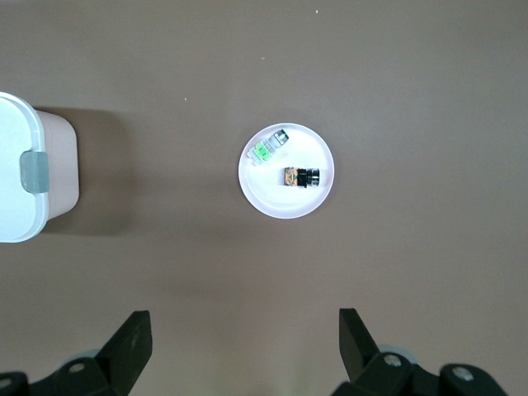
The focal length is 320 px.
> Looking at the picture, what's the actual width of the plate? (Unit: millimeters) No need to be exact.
186
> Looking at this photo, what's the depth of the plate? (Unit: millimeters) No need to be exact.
643
